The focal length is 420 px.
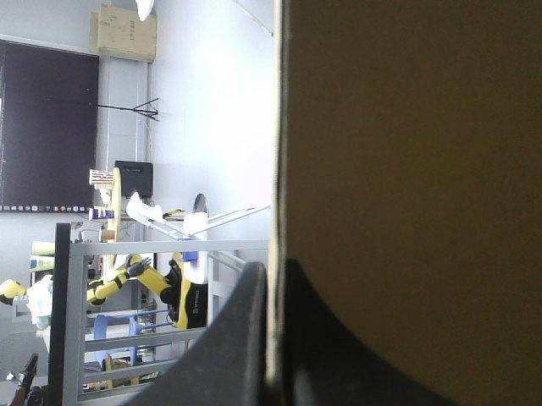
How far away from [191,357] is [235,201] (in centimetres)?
280.1

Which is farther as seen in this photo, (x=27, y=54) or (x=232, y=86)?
(x=27, y=54)

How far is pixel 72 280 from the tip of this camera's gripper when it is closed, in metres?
1.574

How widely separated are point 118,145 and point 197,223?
10.903ft

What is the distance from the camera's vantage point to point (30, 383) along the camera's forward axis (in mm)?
1987

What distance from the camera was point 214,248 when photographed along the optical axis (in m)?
1.792

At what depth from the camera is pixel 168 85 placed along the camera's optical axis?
4.626m

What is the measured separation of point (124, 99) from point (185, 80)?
1.480 metres

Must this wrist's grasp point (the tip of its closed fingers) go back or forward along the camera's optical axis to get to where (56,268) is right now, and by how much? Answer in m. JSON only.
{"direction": "forward", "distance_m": 1.312}

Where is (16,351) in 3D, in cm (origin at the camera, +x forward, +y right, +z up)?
(448.1, -265.7, -180.3)

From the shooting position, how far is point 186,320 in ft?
10.289

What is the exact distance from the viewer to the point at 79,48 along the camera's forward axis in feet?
16.451

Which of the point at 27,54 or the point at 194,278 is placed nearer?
the point at 194,278

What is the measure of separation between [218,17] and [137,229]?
2400 mm

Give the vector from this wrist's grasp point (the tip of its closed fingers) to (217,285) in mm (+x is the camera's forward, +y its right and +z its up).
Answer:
(2453, -310, -606)

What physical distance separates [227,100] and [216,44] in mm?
567

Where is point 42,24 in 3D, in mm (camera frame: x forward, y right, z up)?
(4884, -2591, 1816)

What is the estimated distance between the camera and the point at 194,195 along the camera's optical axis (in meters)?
3.673

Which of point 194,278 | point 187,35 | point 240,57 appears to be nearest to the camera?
point 194,278

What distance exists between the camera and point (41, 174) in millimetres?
4784

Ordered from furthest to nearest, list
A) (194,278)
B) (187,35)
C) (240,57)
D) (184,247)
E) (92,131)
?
1. (92,131)
2. (187,35)
3. (240,57)
4. (194,278)
5. (184,247)

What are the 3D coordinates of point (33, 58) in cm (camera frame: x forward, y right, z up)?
(481.6, -266.1, 140.4)

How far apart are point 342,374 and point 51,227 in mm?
5389

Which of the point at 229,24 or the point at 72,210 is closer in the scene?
the point at 229,24

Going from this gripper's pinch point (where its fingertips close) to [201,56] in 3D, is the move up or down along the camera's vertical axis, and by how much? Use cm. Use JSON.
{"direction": "up", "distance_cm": 113.5}

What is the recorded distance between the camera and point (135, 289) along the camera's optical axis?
482.2 cm

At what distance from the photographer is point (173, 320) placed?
3.384 meters
